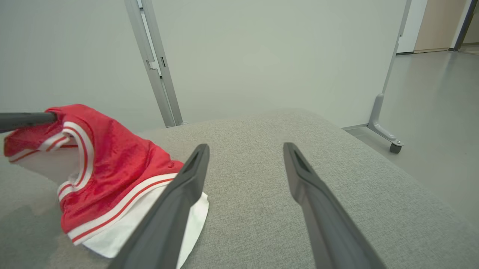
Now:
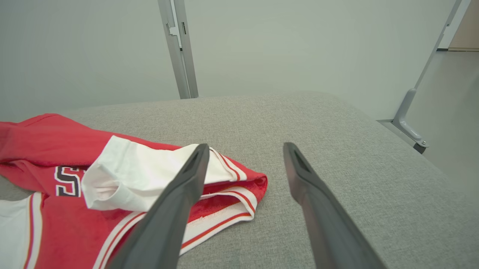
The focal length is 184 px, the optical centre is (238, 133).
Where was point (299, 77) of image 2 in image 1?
[275, 95]
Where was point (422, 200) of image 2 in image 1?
[379, 196]
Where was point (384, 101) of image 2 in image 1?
[356, 108]
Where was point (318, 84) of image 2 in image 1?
[293, 100]
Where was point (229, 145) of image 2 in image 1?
[209, 167]
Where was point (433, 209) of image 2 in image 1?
[388, 204]
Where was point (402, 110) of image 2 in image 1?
[374, 115]
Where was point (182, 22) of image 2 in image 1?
[161, 57]
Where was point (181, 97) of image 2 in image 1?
[166, 126]
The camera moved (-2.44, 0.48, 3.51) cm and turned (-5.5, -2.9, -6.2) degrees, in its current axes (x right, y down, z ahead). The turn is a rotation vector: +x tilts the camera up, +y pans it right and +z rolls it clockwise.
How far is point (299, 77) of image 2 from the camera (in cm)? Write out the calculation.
Same point in image 1: (275, 95)
Lens distortion: small
Without the rotation = (275, 95) rotated by (5.5, 2.9, 6.2) degrees = (291, 81)
Parallax in x = 291 − 299 = -8 px, too small to triangulate
Depth ≈ 75.0 cm
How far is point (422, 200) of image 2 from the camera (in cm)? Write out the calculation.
Same point in image 1: (379, 196)
Lens distortion: too large to triangulate
Depth ≈ 20.8 cm
